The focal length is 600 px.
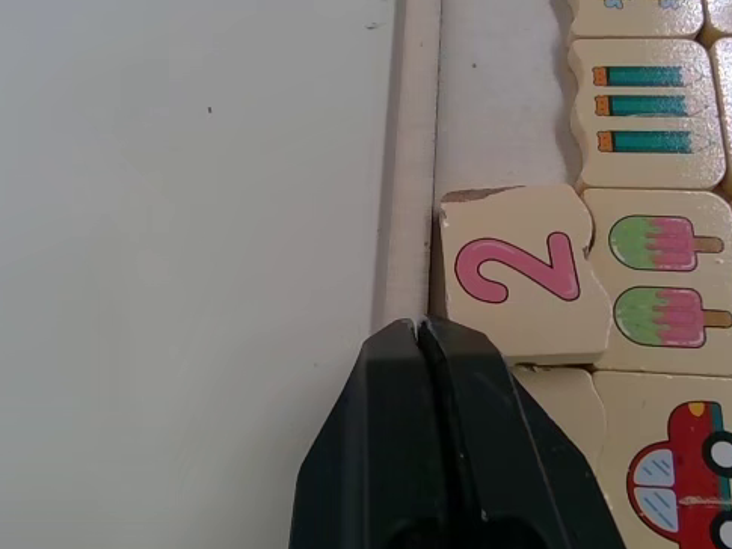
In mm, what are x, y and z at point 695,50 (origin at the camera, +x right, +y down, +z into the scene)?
(69, -47, 123)

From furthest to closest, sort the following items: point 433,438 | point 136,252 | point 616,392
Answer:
point 136,252 → point 616,392 → point 433,438

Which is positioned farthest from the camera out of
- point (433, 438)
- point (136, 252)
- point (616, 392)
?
point (136, 252)

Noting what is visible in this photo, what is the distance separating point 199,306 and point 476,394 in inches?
2.50

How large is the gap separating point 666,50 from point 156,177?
112 mm

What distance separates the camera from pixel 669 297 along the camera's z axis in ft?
0.349

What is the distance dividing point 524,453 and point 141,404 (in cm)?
7.5

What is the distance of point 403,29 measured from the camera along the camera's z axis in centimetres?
13.5

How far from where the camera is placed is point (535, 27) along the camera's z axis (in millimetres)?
131

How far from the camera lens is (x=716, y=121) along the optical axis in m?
0.117

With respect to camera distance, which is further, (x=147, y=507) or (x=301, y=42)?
(x=301, y=42)

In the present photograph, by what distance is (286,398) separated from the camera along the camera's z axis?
109 millimetres

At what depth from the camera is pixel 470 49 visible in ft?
0.429

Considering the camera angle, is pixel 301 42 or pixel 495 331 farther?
pixel 301 42

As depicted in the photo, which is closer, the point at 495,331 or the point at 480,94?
the point at 495,331

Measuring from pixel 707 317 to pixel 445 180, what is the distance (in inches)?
2.13

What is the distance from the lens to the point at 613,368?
0.103 m

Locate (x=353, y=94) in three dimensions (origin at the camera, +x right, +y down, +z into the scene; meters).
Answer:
(-0.003, -0.040, 0.131)

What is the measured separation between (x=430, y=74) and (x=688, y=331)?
0.240 ft

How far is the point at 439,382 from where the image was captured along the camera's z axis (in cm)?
8.0

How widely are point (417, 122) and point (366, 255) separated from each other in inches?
1.24

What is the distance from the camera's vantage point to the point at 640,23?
5.01 inches

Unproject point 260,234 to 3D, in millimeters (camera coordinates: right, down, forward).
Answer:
(-22, -8, 121)
